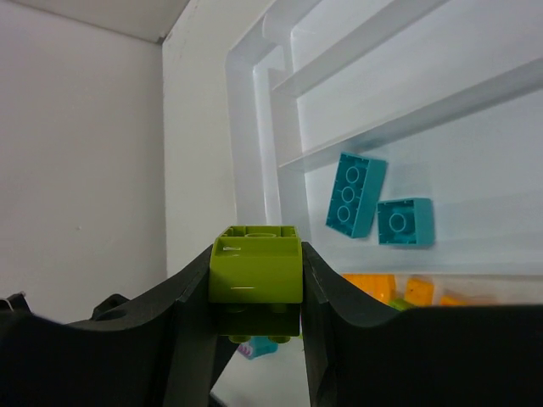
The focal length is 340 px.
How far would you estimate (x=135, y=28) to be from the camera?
769mm

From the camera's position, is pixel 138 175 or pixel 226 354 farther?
pixel 138 175

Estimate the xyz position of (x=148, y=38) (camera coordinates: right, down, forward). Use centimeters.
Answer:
(-30.7, -41.1, 81.6)

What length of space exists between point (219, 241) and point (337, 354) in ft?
0.245

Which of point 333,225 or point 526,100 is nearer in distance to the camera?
point 526,100

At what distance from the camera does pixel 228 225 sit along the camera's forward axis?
0.494m

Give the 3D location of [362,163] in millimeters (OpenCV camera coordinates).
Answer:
(71, -34, 267)

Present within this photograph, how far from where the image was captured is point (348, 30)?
0.971 ft

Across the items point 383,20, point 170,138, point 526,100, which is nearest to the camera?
point 526,100

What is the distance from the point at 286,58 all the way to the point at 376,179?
180 millimetres

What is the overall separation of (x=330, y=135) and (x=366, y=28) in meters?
0.094

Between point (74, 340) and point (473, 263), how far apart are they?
0.228m

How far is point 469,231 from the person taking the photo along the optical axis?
0.212 meters

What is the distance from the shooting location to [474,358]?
3.1 cm

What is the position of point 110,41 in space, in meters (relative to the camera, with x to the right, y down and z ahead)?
(-0.383, -0.389, 0.782)

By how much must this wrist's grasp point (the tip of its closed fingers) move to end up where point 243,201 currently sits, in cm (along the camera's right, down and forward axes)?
(-3.0, -2.4, 24.0)

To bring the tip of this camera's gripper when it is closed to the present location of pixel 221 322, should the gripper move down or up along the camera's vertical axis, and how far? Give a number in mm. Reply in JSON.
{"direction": "down", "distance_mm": 23}

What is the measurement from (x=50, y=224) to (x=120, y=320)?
2.453 ft

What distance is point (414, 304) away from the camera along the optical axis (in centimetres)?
24.4

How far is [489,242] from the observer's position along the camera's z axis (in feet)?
0.666

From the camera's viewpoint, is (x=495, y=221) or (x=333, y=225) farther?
(x=333, y=225)

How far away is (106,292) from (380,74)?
2.340 ft

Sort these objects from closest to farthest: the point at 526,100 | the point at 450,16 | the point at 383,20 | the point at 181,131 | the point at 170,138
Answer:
the point at 526,100, the point at 450,16, the point at 383,20, the point at 181,131, the point at 170,138

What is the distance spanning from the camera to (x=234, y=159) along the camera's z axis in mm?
391

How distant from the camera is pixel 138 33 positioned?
31.27 inches

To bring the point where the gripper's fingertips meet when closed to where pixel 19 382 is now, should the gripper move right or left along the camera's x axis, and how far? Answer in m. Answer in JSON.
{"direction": "left", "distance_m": 0.021}

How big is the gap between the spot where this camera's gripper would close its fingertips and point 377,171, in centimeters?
14.3
